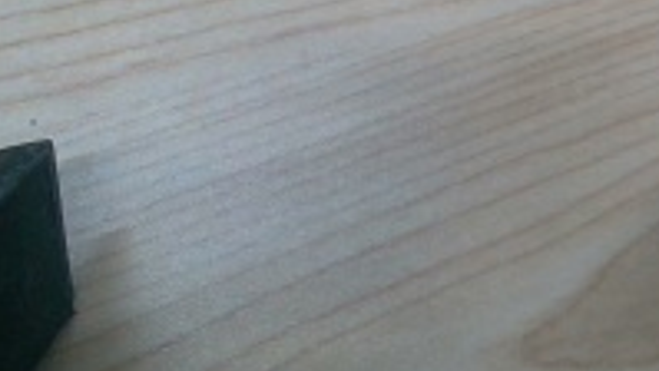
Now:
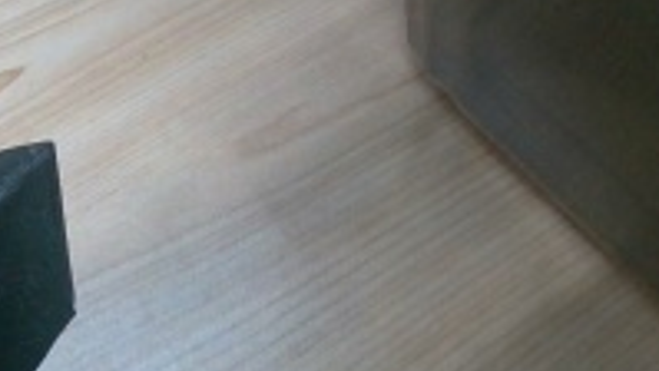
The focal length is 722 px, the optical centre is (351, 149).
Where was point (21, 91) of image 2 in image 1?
out of view
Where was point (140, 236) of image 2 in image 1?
out of view
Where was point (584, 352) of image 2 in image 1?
out of view
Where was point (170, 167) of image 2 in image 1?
out of view
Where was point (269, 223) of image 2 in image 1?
out of view
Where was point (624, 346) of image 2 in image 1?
out of view
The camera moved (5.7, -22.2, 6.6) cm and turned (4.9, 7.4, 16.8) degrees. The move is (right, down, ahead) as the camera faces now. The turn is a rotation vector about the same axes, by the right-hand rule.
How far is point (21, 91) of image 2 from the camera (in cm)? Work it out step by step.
In image 1: out of view, so can't triangulate
Depth ≈ 18.0 cm
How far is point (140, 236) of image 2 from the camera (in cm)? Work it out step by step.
In image 1: out of view, so can't triangulate
Depth ≈ 16.0 cm
